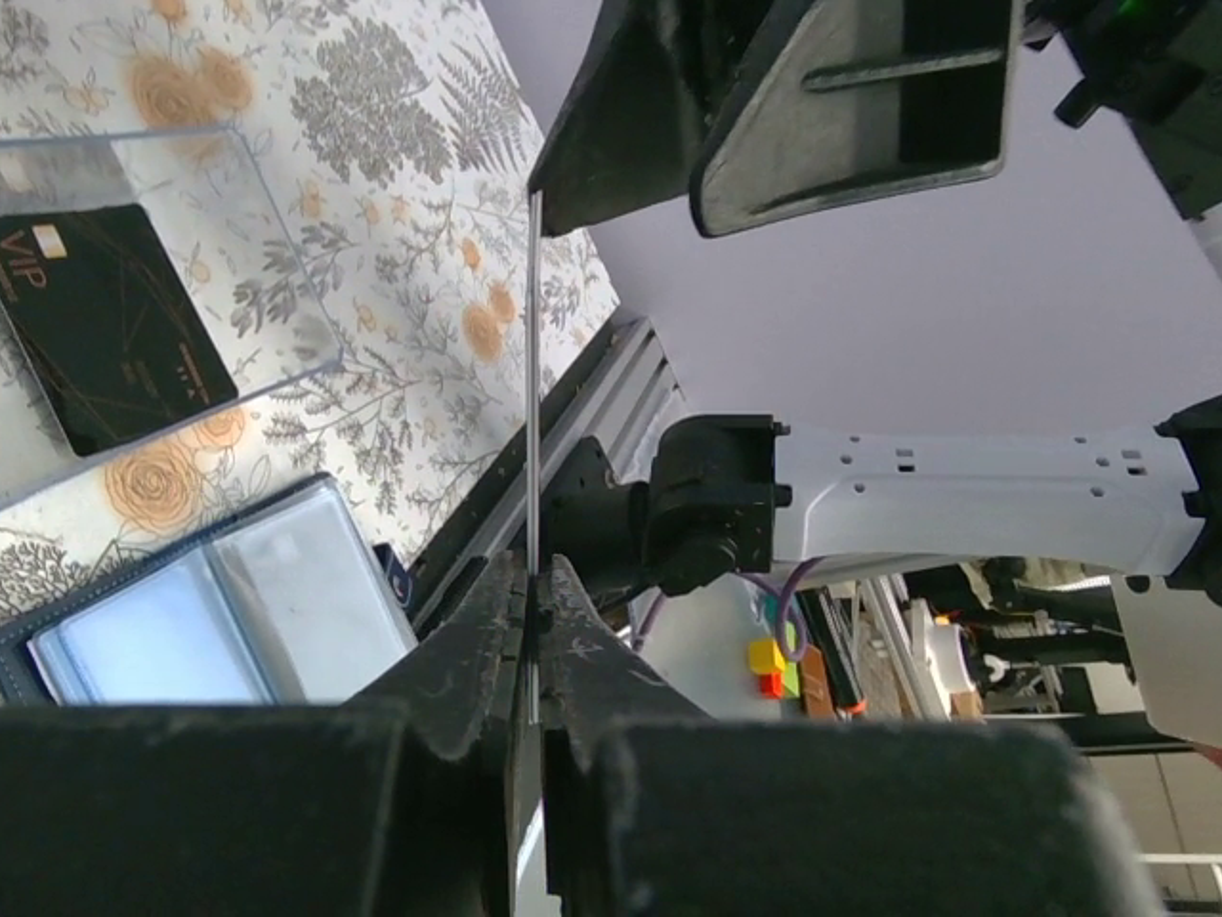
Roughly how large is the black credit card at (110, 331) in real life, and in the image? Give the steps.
Physical span: about 8.5 cm
Endpoints: (52, 212), (159, 429)
Span in pixels = sqrt((159 - 52)^2 + (429 - 212)^2) = 242 px
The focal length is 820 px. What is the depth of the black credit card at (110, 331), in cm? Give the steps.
Distance from the camera = focal length * physical span / span in pixels = 820 * 8.5 / 242 = 28.8 cm
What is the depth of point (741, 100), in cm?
14.8
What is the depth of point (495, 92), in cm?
62.9
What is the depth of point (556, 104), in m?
0.690
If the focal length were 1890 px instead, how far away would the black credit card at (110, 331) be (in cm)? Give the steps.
Distance from the camera = focal length * physical span / span in pixels = 1890 * 8.5 / 242 = 66.4 cm
